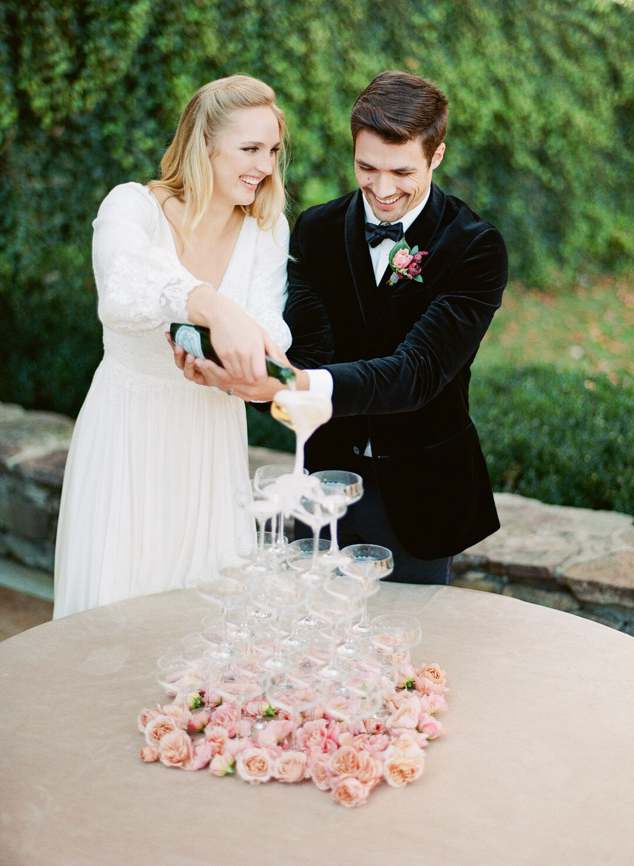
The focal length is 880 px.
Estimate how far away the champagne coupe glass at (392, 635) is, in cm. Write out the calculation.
Opposite edges: (370, 636), (421, 636)
True size ≈ 9.9 cm
Size in pixels = 421 − 370 = 51 px
Distance from the camera = focal length × true size / size in pixels = 880 × 9.9 / 51 = 170.8 cm
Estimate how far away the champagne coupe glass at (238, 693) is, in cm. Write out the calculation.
Opposite edges: (262, 687), (236, 718)
True size ≈ 7.1 cm
Size in pixels = √((262 − 236)² + (718 − 687)²) = 40 px
Distance from the camera = focal length × true size / size in pixels = 880 × 7.1 / 40 = 156.2 cm
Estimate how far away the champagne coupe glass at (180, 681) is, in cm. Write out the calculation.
Opposite edges: (183, 655), (183, 709)
True size ≈ 9.9 cm
Size in pixels = 709 − 655 = 54 px
Distance from the camera = focal length × true size / size in pixels = 880 × 9.9 / 54 = 161.3 cm
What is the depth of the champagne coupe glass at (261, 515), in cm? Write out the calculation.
Opposite edges: (270, 499), (256, 565)
True size ≈ 11.6 cm
Size in pixels = √((270 − 256)² + (565 − 499)²) = 67 px
Distance from the camera = focal length × true size / size in pixels = 880 × 11.6 / 67 = 152.4 cm
